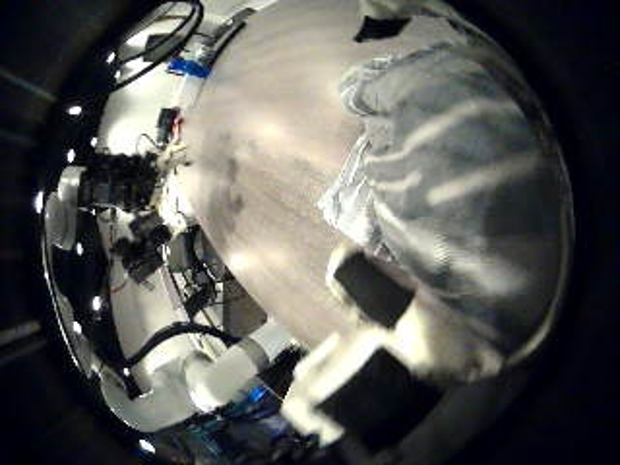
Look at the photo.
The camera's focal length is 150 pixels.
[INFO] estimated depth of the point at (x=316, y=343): 9 in.
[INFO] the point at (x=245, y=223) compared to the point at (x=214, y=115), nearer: The point at (x=245, y=223).
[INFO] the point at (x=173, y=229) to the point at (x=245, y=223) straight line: 5 in.
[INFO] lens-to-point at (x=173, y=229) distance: 6 in.
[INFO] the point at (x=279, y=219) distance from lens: 9 in.
